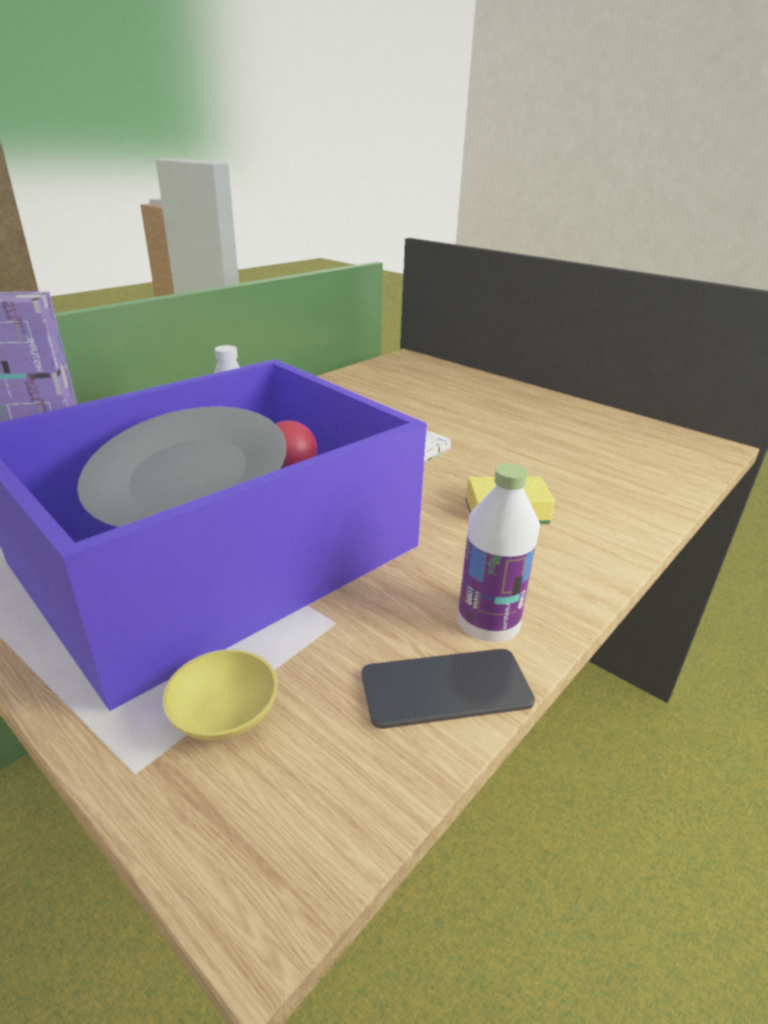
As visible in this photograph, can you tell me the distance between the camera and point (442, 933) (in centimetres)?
98.5

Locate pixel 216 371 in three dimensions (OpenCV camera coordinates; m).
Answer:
(-0.244, -0.204, 0.891)

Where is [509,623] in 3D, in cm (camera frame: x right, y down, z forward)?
(13.0, 11.5, 63.3)

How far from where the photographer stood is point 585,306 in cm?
118.8

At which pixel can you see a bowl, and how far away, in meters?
[220,694], 0.565 meters

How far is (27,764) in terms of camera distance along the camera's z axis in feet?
4.015

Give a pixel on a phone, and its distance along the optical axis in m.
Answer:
[445,688], 0.575 m

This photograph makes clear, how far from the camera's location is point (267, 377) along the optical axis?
0.870 meters

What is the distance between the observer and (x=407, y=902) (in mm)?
1023

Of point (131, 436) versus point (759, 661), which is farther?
point (759, 661)

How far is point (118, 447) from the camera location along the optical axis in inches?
27.79

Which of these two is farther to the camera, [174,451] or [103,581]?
[174,451]

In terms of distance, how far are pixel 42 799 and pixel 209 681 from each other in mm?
853

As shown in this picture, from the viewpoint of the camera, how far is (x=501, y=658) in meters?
0.611

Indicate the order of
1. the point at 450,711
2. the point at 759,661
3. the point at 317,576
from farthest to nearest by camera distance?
the point at 759,661 → the point at 317,576 → the point at 450,711

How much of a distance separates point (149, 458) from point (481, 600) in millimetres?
407

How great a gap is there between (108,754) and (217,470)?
302 mm

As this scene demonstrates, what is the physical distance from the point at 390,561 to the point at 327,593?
100mm

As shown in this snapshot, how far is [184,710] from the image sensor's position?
0.544 m
